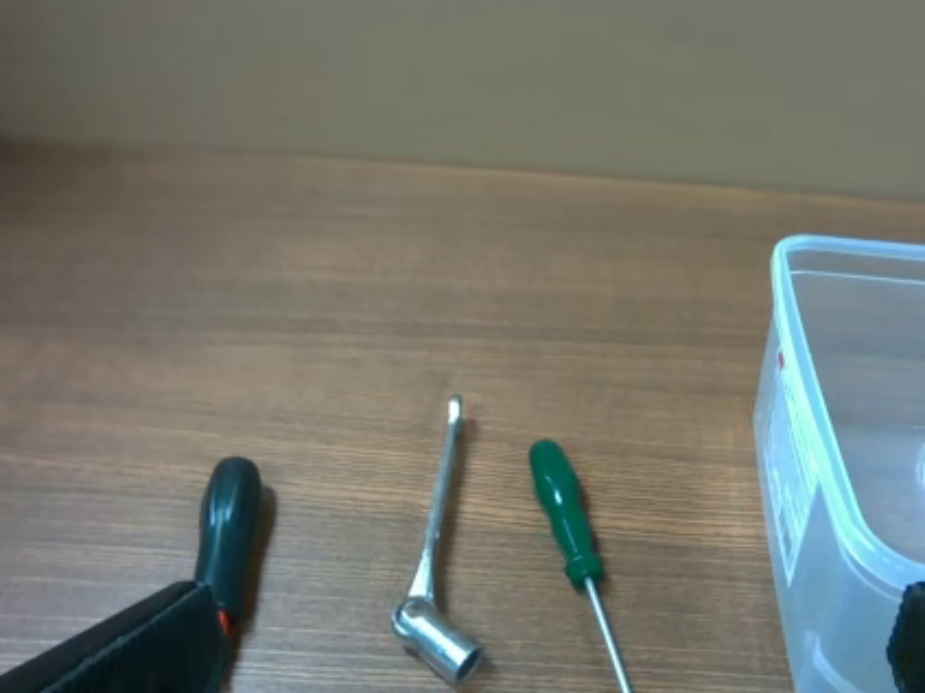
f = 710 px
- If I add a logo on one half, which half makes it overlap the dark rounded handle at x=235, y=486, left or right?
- left
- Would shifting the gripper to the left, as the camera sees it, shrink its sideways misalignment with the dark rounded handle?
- yes
